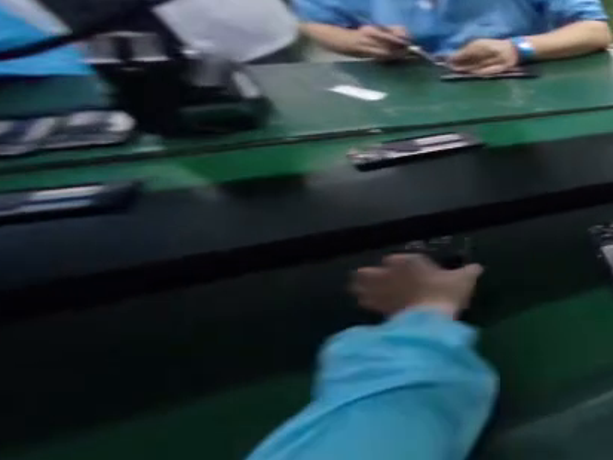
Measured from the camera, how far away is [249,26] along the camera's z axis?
5.272 feet

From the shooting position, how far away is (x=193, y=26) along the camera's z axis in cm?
155.7

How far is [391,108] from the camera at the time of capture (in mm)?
1029

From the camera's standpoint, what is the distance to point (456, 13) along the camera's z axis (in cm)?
119.3

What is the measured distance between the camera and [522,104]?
938mm

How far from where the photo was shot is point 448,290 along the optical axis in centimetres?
53.9
